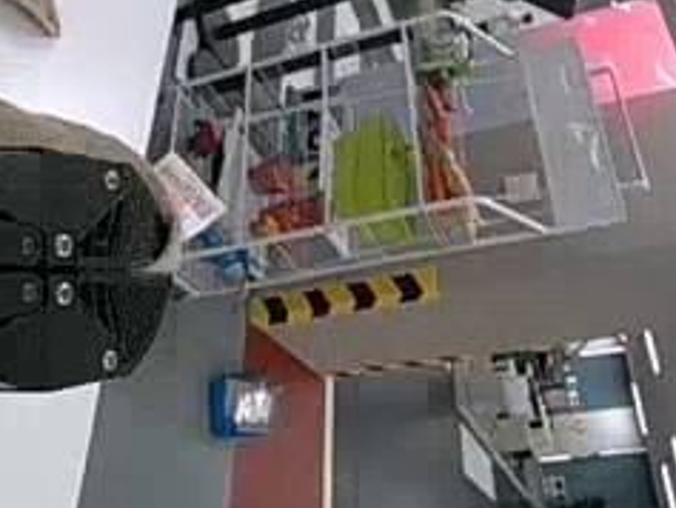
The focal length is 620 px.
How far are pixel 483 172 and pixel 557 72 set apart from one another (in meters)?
0.57

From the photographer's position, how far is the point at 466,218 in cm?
172.1

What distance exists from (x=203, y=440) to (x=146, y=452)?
0.994ft

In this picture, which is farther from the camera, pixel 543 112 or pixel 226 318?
pixel 226 318

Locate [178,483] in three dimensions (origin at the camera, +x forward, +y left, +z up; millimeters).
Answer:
(1935, 491, -712)

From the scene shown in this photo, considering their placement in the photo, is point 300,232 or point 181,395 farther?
point 181,395

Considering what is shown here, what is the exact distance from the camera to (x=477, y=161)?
8.262 ft

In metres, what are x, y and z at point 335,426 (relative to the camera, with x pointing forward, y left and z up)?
(3.254, 0.010, -0.911)

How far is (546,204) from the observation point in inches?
91.01

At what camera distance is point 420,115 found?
188.4 centimetres

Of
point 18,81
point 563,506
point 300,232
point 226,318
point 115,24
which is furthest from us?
point 563,506

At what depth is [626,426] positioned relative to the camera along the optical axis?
11.97 meters

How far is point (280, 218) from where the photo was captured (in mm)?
1925

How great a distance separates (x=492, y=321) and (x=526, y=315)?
0.15 meters

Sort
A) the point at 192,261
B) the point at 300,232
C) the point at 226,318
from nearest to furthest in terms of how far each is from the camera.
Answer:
the point at 300,232, the point at 192,261, the point at 226,318

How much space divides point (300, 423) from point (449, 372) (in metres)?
3.83

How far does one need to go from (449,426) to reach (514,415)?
7.820 ft

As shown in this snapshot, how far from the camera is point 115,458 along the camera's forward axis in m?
1.71

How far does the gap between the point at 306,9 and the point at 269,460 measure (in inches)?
73.34

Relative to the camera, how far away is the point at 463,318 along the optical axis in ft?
8.40

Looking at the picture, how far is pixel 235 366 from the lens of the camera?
2407 millimetres

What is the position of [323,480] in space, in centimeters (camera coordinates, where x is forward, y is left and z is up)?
(299.6, 6.5, -110.3)

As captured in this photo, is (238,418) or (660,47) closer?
(238,418)
